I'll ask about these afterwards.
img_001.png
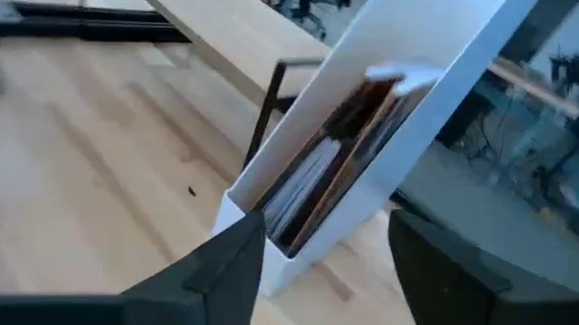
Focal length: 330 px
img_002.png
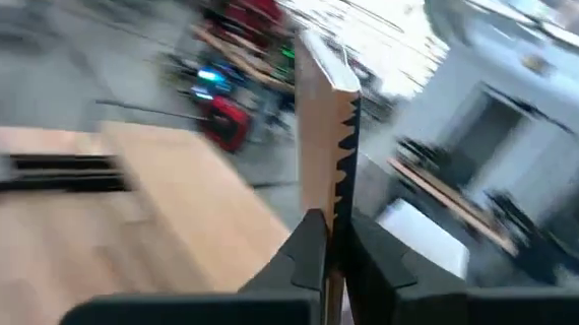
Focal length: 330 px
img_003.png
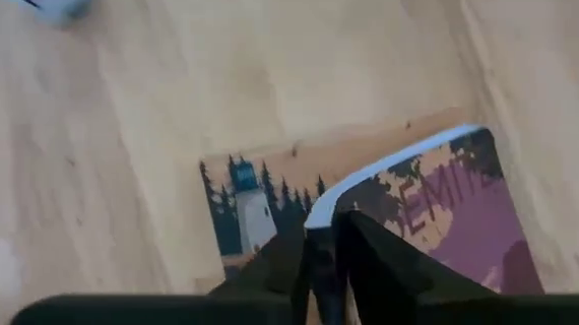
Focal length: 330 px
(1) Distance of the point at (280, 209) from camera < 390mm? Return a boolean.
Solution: true
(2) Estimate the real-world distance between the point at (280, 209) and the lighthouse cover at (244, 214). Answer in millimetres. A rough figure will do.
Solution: About 20mm.
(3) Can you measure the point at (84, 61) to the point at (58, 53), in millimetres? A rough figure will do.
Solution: Best guess: 15mm.
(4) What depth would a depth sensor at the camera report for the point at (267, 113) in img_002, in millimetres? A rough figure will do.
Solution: The point at (267, 113) in img_002 sits about 3497mm away.
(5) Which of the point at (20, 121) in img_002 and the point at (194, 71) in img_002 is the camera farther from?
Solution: My answer is the point at (194, 71) in img_002.
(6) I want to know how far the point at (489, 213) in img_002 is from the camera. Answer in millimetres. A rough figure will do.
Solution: Its depth is about 3238mm.
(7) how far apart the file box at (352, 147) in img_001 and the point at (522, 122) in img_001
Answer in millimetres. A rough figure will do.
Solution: Roughly 3199mm.
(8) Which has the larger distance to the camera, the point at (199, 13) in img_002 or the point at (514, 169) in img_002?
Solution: The point at (199, 13) in img_002 sits farther back.
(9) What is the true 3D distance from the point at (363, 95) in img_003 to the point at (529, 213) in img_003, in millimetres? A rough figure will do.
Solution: About 117mm, straight-line.
